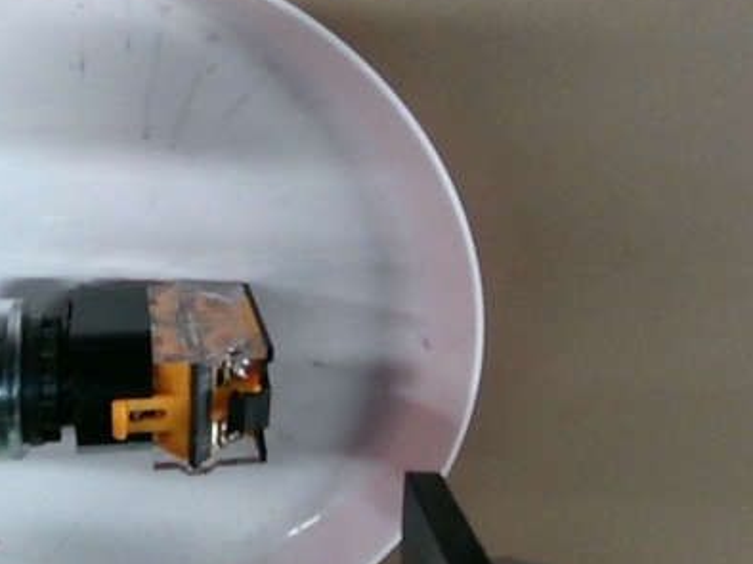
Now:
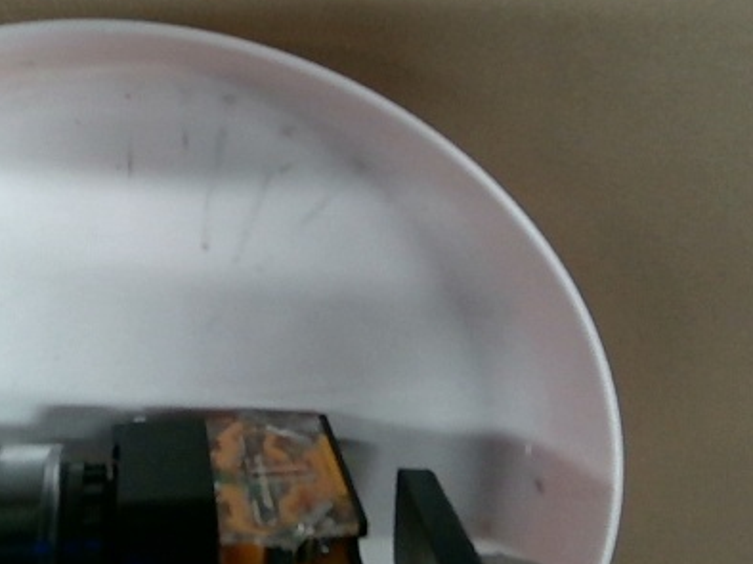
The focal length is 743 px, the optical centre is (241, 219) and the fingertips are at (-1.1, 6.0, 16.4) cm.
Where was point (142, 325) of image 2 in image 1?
[92, 204]
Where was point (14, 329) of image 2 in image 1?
out of view
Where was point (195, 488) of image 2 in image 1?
[134, 326]
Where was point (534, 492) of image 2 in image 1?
[422, 348]
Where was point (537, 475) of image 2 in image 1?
[425, 335]
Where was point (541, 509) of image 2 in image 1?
[428, 360]
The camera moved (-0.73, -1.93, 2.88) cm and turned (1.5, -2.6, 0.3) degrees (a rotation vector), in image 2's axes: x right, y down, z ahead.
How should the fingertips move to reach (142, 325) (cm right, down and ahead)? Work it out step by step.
Match in image 1: (92, 204)
Lens distortion: small
Corrected for the turn = (92, 204) rotated by (-1.5, 2.6, -0.3) degrees = (127, 224)
Parallax in y = 224 - 325 = -101 px
Pixels from centre = 224 - 219 = 5 px
Depth = (focal length * move down - pixels from centre * move ahead) / parallax = (743 * (-1.93) - 5 * 2.88) / (-101) = (-1433.99 - 14.4) / (-101) = -1448.39 / (-101) = 14.3 cm
Right of the camera = (x - centre x) * depth / focal length = (142 - 241) * 14.3 / 743 = -1.9 cm
Down from the camera = (y - centre y) * depth / focal length = (325 - 219) * 14.3 / 743 = 2.0 cm
From the fingertips = (right, down, depth) - fingertips = (-1.9, 2.0, 14.3) - (-1.1, 6.0, 16.4) = (-0.8, -4.0, -2.1) cm
Between the fingers? no
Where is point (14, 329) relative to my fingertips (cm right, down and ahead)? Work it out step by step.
Match in image 1: out of view, so can't triangulate
Depth by eye ≈ 14.8 cm
Right of the camera = (x - centre x) * depth / focal length = (14 - 241) * 14.8 / 743 = -4.5 cm
Down from the camera = (y - centre y) * depth / focal length = (329 - 219) * 14.8 / 743 = 2.2 cm
From the fingertips = (right, down, depth) - fingertips = (-4.5, 2.2, 14.8) - (-1.1, 6.0, 16.4) = (-3.4, -3.8, -1.6) cm
Between the fingers? no
